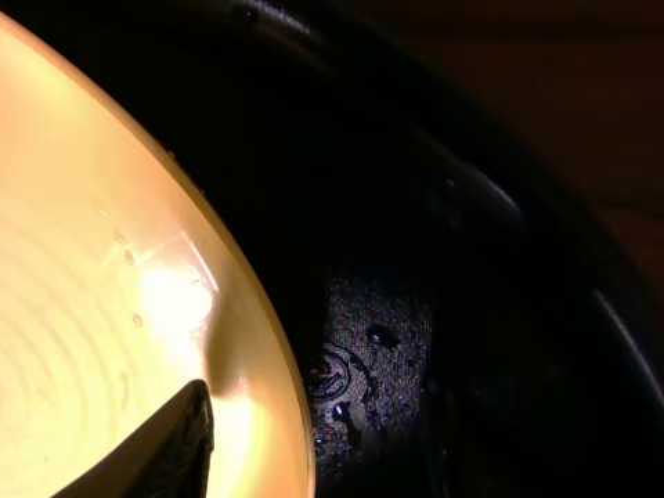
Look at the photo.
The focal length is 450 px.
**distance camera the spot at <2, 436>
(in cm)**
10.9 cm

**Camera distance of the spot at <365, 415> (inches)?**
4.0 in

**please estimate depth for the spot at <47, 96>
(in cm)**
8.0 cm

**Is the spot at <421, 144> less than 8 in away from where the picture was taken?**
yes

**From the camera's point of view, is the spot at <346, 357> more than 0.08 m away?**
yes

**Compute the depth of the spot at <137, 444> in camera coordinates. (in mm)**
65 mm

